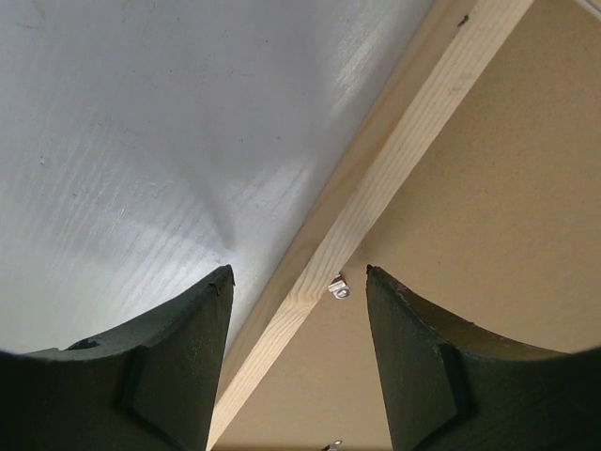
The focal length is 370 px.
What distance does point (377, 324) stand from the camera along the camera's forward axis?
0.121 metres

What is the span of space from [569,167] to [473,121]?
0.054 m

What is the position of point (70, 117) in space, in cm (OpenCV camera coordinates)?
(-6.6, -3.4, 10.2)

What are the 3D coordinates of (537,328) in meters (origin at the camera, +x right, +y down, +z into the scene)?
(0.150, 0.058, 0.223)

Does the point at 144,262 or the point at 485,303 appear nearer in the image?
the point at 144,262

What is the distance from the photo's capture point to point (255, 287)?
0.161 m

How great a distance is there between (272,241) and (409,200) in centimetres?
5.7

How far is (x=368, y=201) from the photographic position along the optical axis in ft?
0.424

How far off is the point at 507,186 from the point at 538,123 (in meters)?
0.027

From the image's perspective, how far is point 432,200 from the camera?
14.5cm

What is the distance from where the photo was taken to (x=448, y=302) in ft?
0.622

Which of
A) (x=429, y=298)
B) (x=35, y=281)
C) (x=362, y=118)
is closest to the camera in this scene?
(x=362, y=118)

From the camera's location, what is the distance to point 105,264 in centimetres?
13.9

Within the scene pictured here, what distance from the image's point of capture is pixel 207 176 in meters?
0.121

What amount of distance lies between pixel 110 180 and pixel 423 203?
11.6cm

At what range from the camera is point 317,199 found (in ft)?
0.452

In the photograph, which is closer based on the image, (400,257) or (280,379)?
(400,257)
